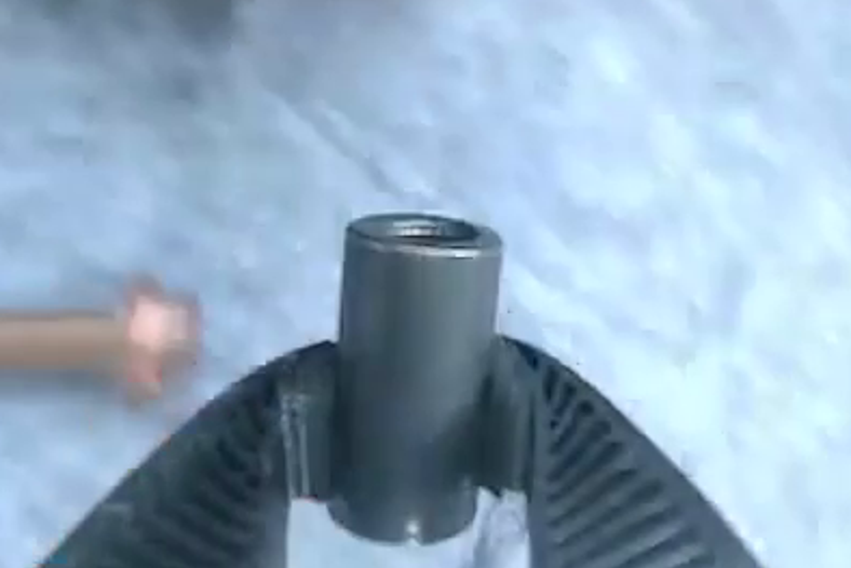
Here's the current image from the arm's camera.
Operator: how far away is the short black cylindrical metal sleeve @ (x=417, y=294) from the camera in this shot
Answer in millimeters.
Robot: 110
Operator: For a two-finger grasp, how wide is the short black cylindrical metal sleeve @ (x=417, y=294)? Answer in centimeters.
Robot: 1.7
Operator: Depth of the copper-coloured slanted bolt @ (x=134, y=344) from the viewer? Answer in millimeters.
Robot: 153
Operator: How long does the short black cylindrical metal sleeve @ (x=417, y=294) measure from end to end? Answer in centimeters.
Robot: 3.8
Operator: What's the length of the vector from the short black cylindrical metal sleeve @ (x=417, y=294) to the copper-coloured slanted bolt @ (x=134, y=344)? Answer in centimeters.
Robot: 6.5
